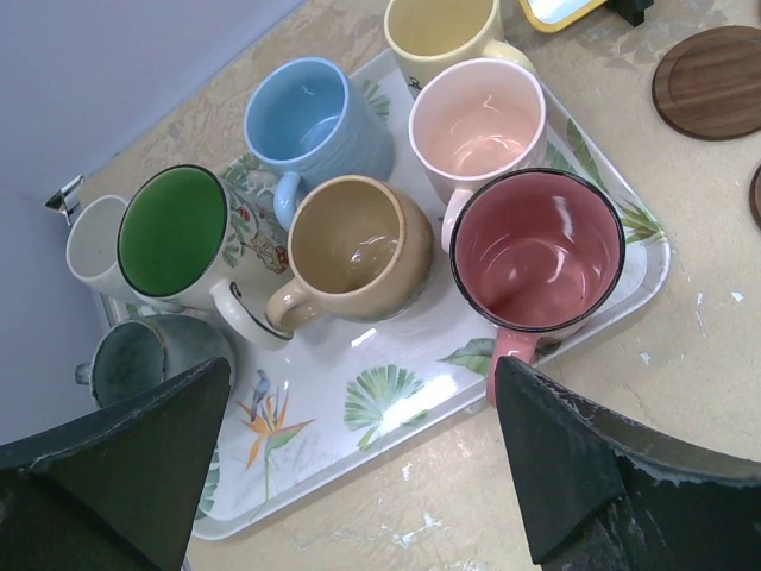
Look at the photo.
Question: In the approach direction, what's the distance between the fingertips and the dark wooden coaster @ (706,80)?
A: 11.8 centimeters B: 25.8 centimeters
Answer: B

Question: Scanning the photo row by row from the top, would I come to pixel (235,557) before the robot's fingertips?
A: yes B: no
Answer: B

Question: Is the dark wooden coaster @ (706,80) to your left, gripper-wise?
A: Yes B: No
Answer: B

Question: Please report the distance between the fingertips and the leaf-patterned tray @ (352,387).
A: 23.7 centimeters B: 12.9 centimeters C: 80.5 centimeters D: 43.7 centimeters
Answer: A

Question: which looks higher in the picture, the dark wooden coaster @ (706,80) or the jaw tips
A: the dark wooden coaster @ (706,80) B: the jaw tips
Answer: A

